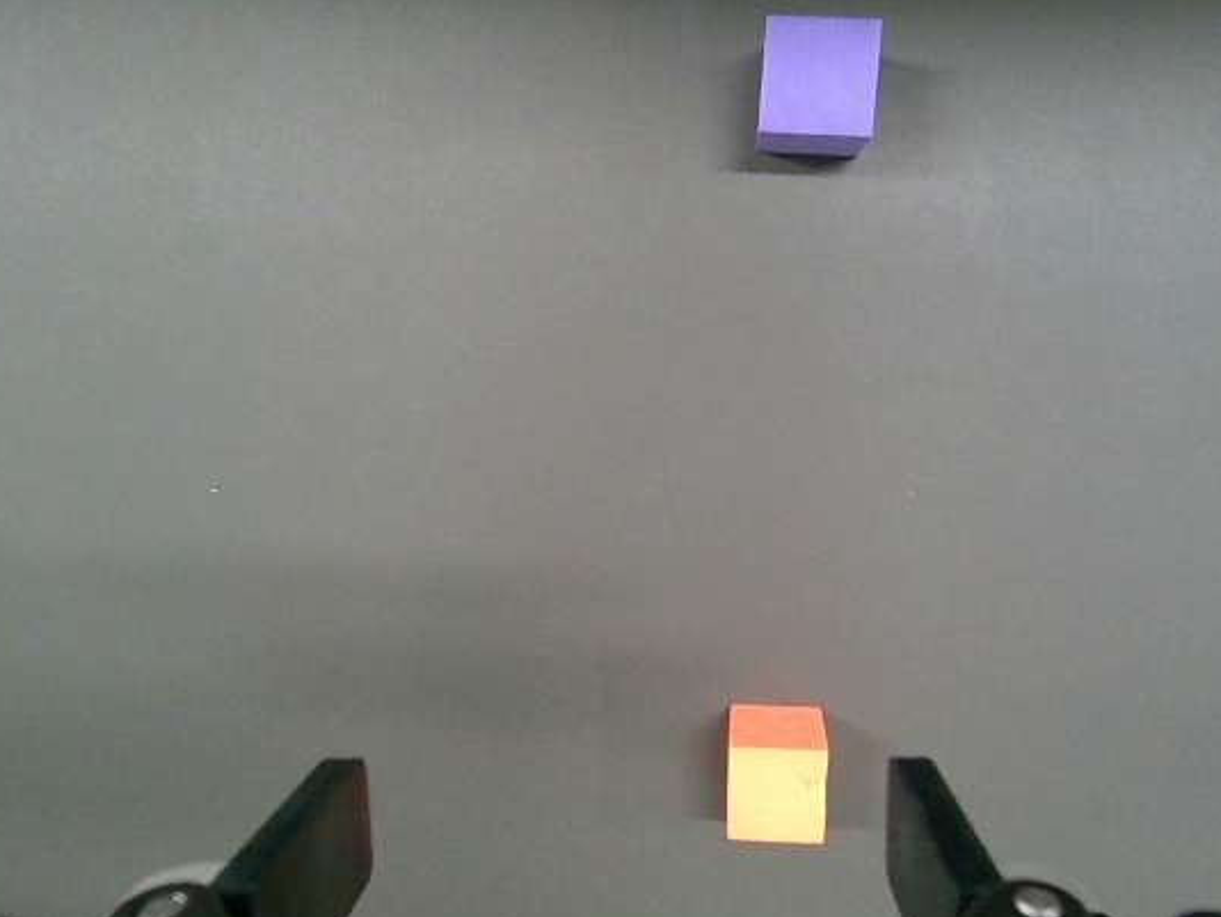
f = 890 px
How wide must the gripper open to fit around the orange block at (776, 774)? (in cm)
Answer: About 6.3 centimeters, judging by the image.
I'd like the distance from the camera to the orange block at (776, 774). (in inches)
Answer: The camera is 21.3 inches from the orange block at (776, 774).
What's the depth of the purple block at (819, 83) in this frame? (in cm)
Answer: That's 47.2 centimeters.
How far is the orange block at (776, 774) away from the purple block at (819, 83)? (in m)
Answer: It's about 0.400 meters.
